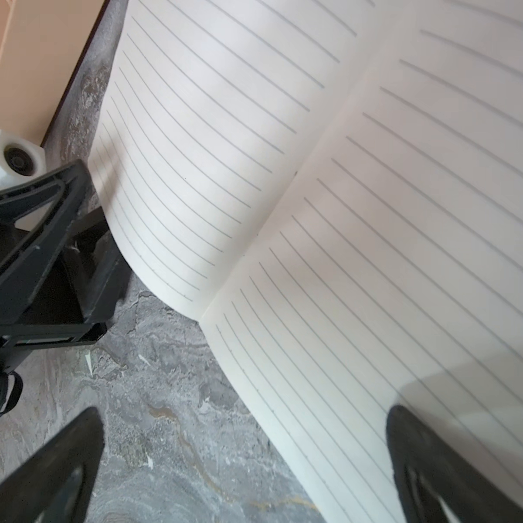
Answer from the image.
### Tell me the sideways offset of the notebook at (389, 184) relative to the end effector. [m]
right by 0.046 m

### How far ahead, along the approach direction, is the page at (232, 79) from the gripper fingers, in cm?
6.4 cm

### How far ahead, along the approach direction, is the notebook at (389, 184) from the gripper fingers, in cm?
3.5 cm

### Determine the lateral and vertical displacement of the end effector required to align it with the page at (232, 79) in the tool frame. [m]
left by 0.007 m, up by 0.095 m

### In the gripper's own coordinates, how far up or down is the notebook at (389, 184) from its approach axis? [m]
up by 0.065 m

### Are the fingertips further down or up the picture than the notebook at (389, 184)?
down

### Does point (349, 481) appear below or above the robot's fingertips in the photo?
below

